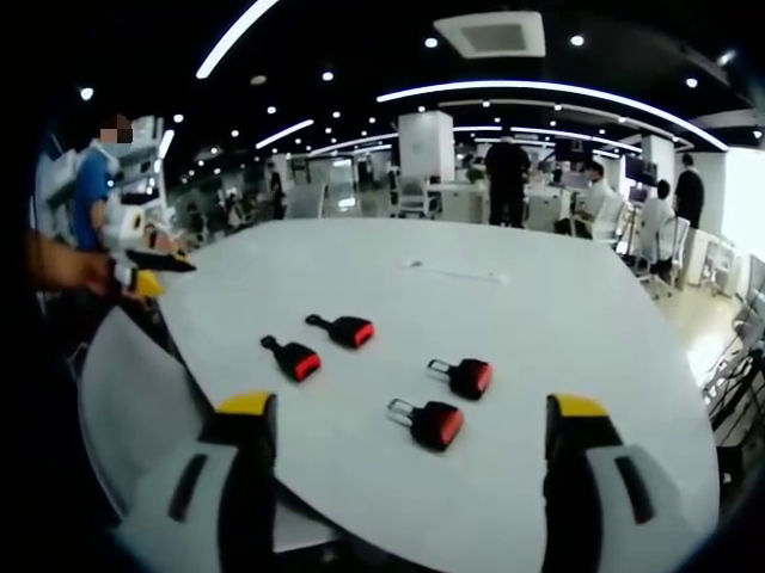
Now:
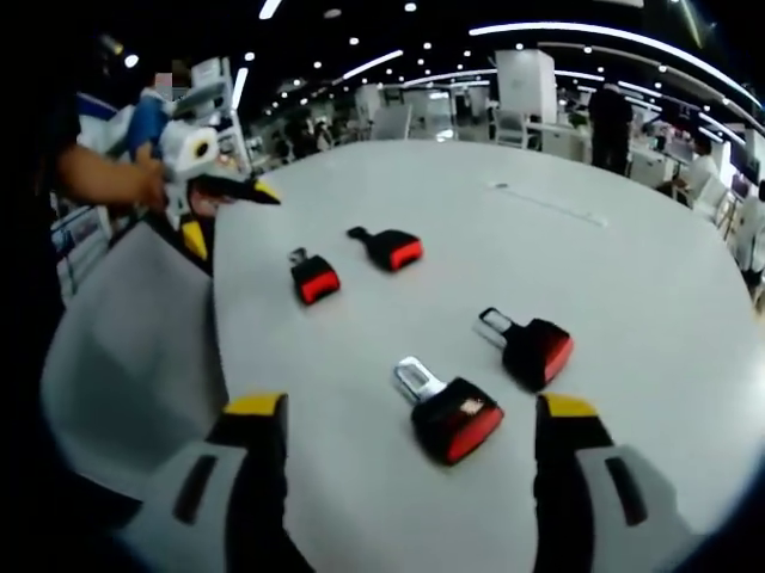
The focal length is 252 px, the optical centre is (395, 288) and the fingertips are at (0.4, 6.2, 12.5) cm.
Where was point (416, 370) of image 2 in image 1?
[399, 405]
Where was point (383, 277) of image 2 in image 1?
[349, 352]
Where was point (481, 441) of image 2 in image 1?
[456, 432]
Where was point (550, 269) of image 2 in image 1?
[466, 325]
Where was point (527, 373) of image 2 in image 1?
[469, 391]
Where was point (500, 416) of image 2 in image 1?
[462, 415]
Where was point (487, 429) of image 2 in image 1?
[457, 421]
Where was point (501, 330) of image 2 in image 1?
[444, 371]
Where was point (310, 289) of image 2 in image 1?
[300, 369]
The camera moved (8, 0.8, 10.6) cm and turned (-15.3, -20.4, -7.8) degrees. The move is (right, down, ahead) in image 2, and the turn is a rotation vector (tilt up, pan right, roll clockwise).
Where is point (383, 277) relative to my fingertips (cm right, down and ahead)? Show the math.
Same point in image 1: (349, 352)
Lens distortion: small
Without the rotation = (349, 352) rotated by (15.3, 20.4, 7.8) degrees = (436, 282)
Parallax in x = 436 - 383 = 53 px
Pixels from centre = 436 - 395 = 41 px
Depth = (focal length × move right - pixels from centre × move ahead) / parallax = (252 × 8 - 41 × 10.6) / 53 = (2016 - 434.6) / 53 = 1581.4 / 53 = 29.8 cm
Right of the camera = (x - centre x) × depth / focal length = (383 - 395) × 29.8 / 252 = -1.4 cm
Down from the camera = (y - centre y) × depth / focal length = (277 - 288) × 29.8 / 252 = -1.3 cm
From the fingertips = (right, down, depth) - fingertips = (-1.4, -1.3, 29.8) - (0.4, 6.2, 12.5) = (-1.8, -7.5, 17.3) cm
Between the fingers? no
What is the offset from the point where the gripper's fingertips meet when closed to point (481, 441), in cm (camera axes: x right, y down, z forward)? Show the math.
Same point in image 1: (456, 432)
Lens distortion: too large to triangulate
Depth by eye ≈ 13.2 cm
Right of the camera ≈ 5.4 cm
Down from the camera ≈ 9.7 cm
From the fingertips = (right, down, depth) - fingertips = (5.4, 9.7, 13.2) - (0.4, 6.2, 12.5) = (5.0, 3.5, 0.7) cm
Between the fingers? no
